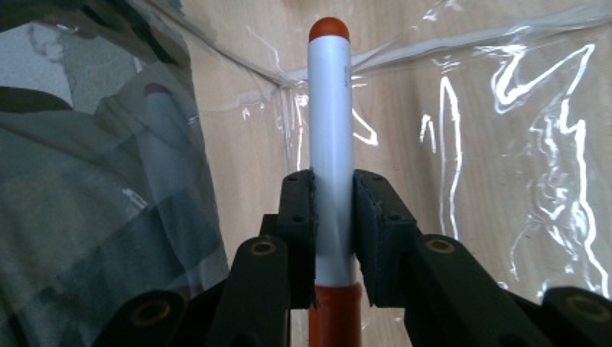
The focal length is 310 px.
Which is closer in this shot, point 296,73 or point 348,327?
point 348,327

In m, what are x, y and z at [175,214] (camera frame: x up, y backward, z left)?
(-0.035, -0.262, 0.109)

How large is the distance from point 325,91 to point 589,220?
0.176 meters

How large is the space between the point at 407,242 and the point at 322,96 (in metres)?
0.061

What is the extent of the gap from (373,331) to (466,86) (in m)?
0.171

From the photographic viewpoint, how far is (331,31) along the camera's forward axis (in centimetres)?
12.0

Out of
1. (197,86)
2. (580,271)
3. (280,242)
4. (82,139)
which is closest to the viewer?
(280,242)

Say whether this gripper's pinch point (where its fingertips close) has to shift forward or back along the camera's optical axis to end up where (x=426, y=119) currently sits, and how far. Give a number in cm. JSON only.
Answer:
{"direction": "forward", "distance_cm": 8.4}

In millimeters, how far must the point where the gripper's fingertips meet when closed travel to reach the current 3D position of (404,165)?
106

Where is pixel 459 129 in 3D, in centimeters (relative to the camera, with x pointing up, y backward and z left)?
(2.7, -19.2, -9.5)

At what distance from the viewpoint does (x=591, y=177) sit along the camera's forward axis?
17.6cm

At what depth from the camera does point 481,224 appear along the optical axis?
19.2 centimetres

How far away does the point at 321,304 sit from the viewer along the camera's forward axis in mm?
96

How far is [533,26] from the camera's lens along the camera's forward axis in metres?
0.177

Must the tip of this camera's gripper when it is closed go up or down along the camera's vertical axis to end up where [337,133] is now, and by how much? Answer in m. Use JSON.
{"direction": "up", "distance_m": 0.020}

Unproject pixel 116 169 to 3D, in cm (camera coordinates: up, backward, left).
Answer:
(0.3, -26.1, 15.8)

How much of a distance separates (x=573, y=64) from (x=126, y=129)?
34.1 centimetres

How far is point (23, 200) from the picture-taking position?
0.229m

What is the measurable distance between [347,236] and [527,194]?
5.70 inches

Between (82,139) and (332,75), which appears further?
(82,139)

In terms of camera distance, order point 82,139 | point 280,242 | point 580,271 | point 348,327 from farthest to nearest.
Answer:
point 82,139
point 580,271
point 348,327
point 280,242

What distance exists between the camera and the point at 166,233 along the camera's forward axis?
0.256 meters

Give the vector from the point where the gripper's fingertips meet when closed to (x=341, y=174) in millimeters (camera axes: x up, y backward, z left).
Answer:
(6, 6, -3)

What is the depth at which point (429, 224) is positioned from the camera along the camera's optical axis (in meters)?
0.200

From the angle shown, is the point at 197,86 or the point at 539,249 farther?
the point at 197,86

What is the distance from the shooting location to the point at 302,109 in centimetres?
21.8

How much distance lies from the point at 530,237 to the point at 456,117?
0.083m
